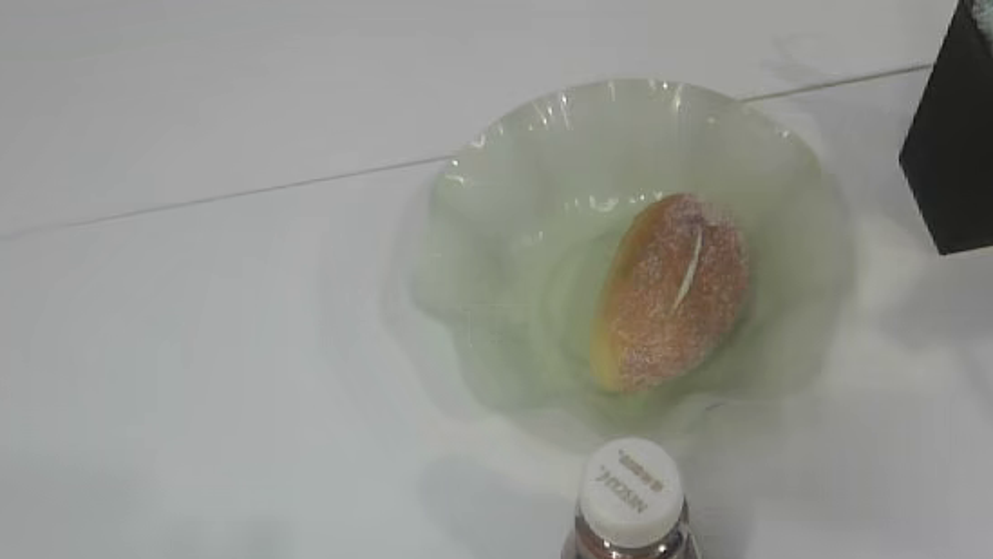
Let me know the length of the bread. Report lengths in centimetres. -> 9.8
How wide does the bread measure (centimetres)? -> 6.6
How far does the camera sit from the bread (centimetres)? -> 41.8
